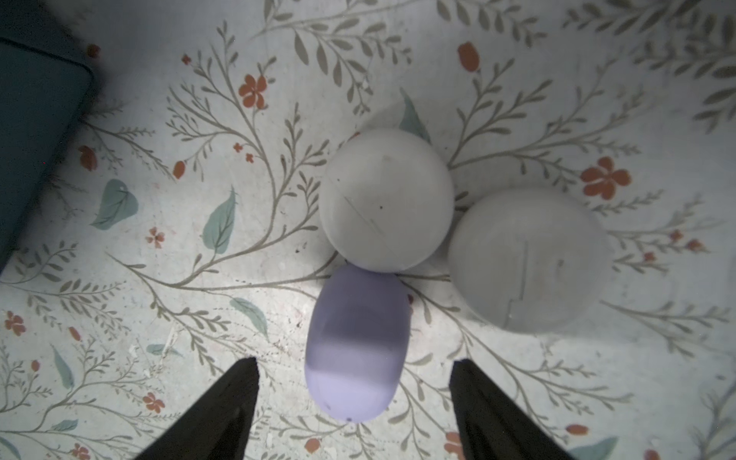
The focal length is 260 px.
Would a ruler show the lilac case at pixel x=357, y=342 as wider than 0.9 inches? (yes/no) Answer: Yes.
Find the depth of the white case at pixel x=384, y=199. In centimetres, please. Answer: Roughly 8.7 centimetres.
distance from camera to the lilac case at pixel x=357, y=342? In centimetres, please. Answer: It's 9.4 centimetres away.
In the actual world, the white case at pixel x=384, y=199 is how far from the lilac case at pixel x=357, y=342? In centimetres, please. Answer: They're about 4.9 centimetres apart.
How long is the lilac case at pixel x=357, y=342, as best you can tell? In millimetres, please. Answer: I'd guess 56 millimetres.
